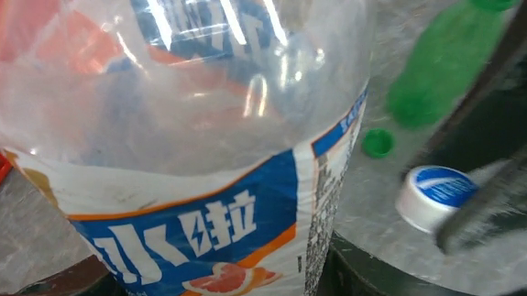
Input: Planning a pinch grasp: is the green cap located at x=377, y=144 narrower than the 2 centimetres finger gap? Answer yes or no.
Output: No.
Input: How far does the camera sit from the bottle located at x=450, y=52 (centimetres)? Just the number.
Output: 28.3
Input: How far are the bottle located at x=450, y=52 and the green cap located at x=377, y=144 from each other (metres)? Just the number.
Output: 0.107
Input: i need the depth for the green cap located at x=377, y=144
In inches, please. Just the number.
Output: 14.3
